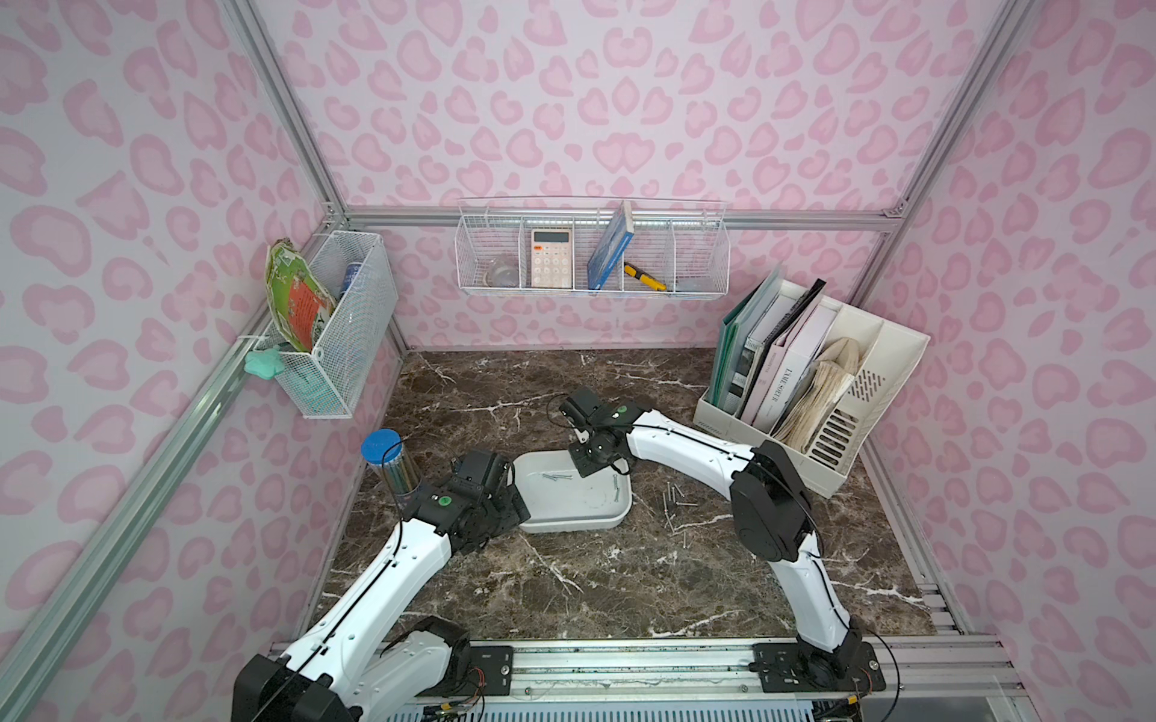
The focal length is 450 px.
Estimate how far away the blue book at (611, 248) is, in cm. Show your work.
Physical size: about 19.8 cm
Edges: (589, 291), (633, 204)
Apparent size = sqrt((633 - 589)^2 + (291 - 204)^2) = 97 px
Depth = focal length * physical size / apparent size = 450 * 19.8 / 97 = 91.9 cm
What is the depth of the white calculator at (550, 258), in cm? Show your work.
Physical size: about 13.1 cm
Edges: (550, 227), (550, 288)
Apparent size = 288 - 227 = 61 px
Depth = focal length * physical size / apparent size = 450 * 13.1 / 61 = 96.6 cm
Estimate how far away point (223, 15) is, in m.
0.68
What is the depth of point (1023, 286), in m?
0.73
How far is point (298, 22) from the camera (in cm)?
72.3
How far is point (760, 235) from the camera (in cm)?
102.8
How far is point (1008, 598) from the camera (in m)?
0.76
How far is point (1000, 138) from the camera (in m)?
0.76
